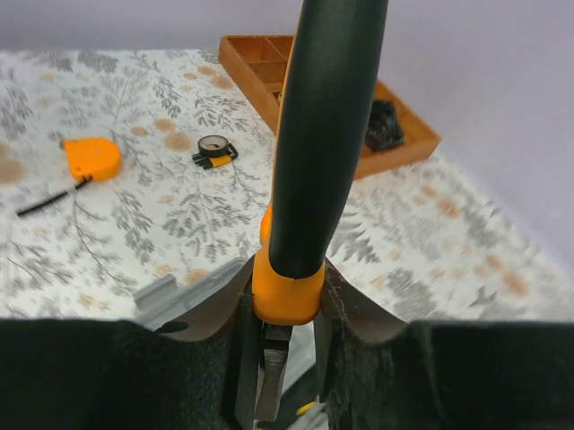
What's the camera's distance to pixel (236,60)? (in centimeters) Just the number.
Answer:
60
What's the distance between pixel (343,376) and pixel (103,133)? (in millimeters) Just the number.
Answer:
498
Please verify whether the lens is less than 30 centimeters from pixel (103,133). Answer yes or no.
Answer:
no
